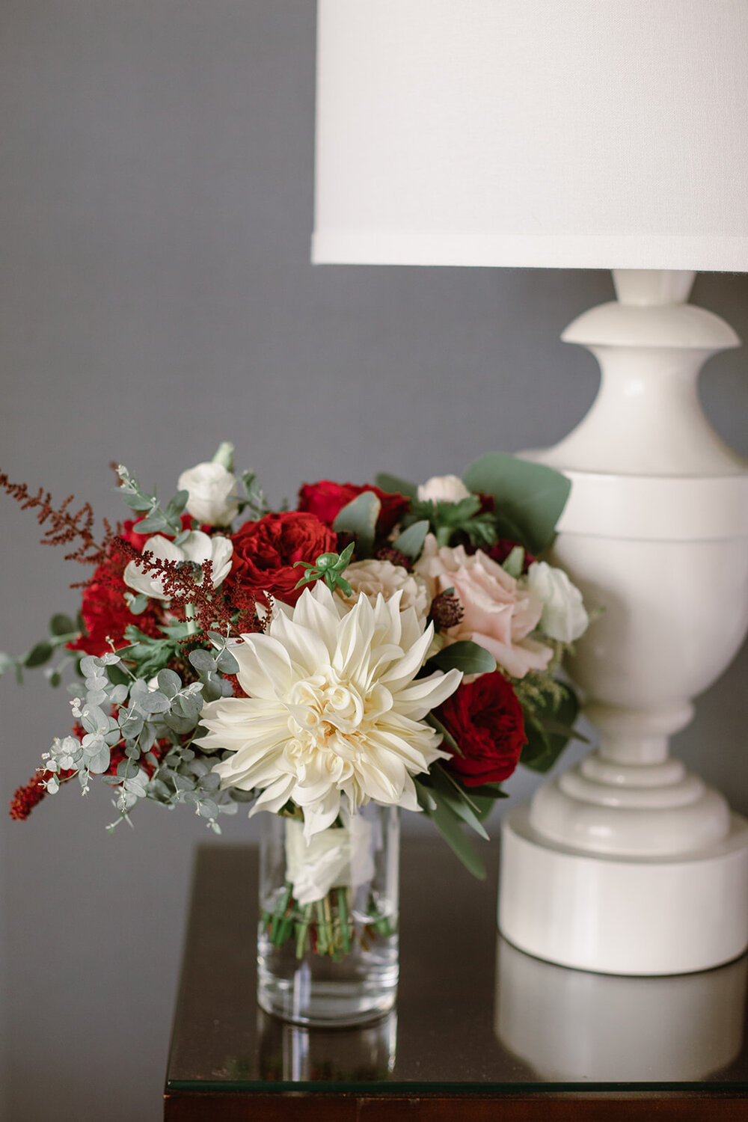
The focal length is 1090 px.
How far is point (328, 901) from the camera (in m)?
0.764
